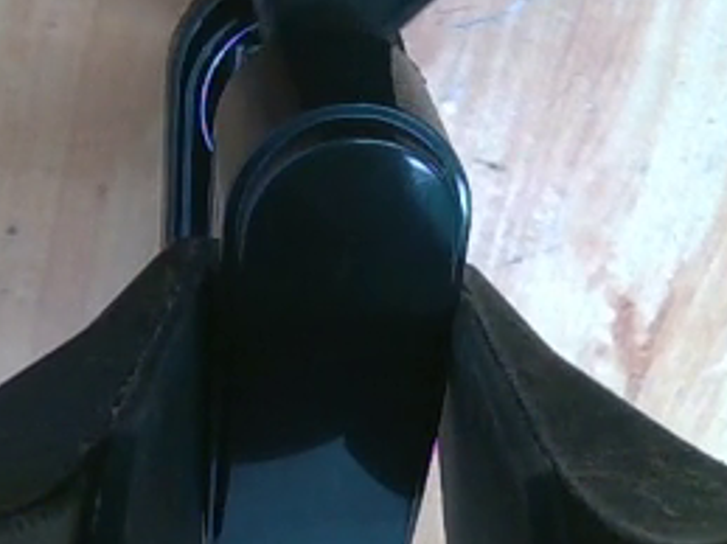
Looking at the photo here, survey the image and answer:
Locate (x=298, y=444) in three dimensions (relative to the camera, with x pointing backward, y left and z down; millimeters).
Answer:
(-129, 7, 19)

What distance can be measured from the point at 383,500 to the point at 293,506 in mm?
11

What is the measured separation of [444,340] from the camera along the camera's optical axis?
12.4cm

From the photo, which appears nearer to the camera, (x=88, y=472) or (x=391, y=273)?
(x=88, y=472)

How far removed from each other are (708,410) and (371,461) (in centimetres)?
10.5

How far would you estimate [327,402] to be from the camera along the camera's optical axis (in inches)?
4.96

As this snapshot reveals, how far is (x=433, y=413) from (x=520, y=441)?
4.2 centimetres

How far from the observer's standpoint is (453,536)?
5.29 inches

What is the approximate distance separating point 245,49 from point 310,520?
0.216ft

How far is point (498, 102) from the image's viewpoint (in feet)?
0.59

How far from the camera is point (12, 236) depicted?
0.17m

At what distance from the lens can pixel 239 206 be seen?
113 millimetres

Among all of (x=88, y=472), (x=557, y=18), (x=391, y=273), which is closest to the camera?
(x=88, y=472)

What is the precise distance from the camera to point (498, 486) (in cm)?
9.6

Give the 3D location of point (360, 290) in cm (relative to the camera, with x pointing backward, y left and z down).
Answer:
(-11.9, 0.0, 0.2)

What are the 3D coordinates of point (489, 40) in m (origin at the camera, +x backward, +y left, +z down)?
(-0.177, -0.021, -0.038)

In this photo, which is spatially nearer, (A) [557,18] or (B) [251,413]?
(B) [251,413]

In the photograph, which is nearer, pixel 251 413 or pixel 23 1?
pixel 251 413

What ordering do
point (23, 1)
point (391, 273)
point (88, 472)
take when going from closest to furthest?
1. point (88, 472)
2. point (391, 273)
3. point (23, 1)

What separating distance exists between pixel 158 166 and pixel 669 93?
3.47 inches

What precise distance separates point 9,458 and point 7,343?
101 millimetres

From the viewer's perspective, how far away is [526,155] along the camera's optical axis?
0.611 feet

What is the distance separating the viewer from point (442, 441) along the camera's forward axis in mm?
148
